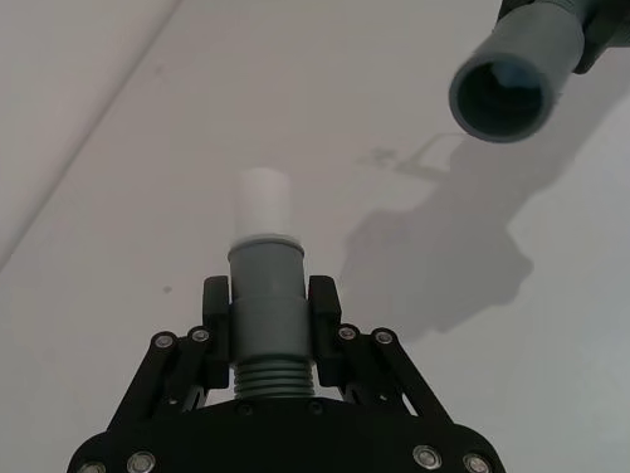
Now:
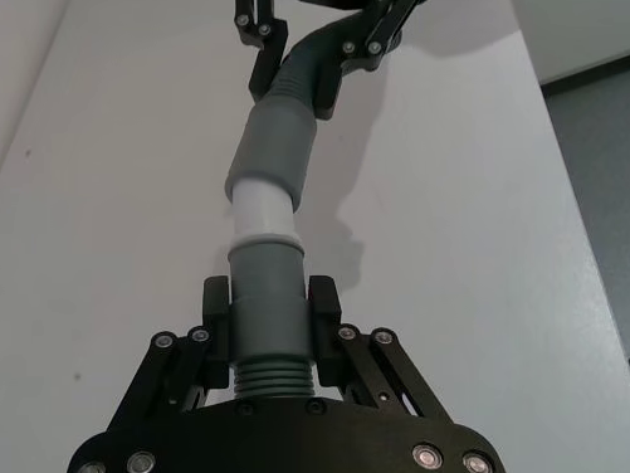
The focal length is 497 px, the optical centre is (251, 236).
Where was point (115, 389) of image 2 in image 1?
hidden
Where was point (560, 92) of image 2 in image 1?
out of view
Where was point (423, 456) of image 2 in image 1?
on the gripper
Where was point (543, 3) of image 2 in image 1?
out of view
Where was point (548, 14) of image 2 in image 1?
out of view
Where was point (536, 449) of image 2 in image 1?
out of view
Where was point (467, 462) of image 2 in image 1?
on the gripper
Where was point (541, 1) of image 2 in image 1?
out of view
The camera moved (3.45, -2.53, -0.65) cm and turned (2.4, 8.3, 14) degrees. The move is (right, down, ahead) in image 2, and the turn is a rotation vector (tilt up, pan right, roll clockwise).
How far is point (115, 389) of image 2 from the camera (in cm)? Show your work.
Same point in image 1: hidden, so can't triangulate
Estimated depth ≈ 32.9 cm
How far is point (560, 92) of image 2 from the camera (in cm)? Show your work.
Same point in image 1: out of view, so can't triangulate
Estimated depth ≈ 115.4 cm
